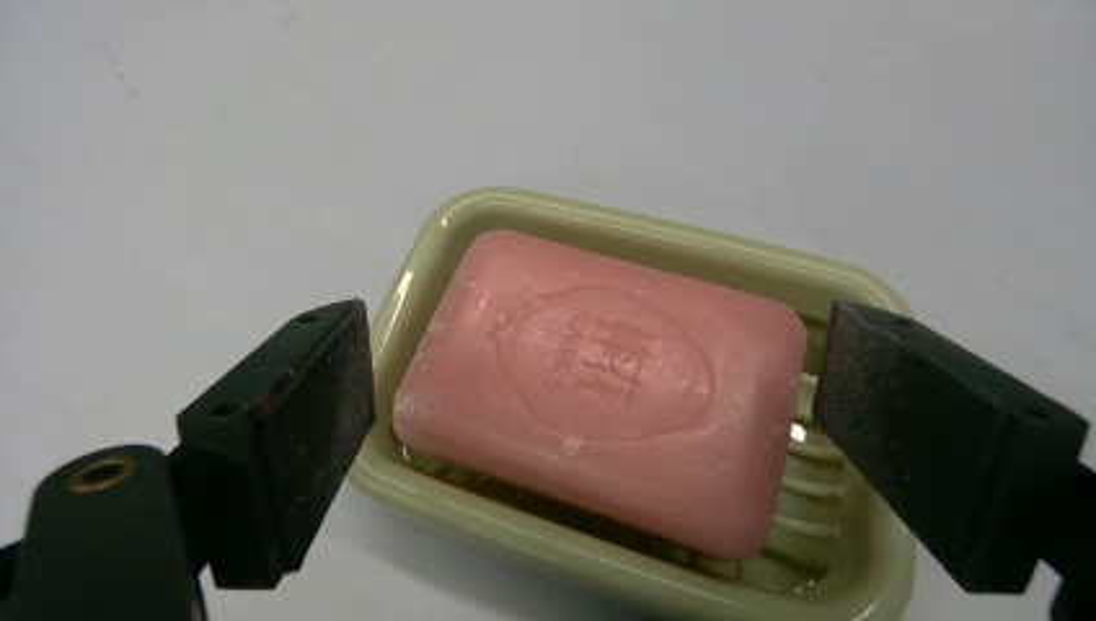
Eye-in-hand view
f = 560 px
Horizontal direction for moving the pale green soap dish at (x=831, y=573) to the pink soap bar? (left/right)
left

Should the pink soap bar go down or up in the frame in order to reach the pale green soap dish at (x=831, y=573)?
down

Is the pink soap bar narrow enough for a 2 centimetres grip?
No

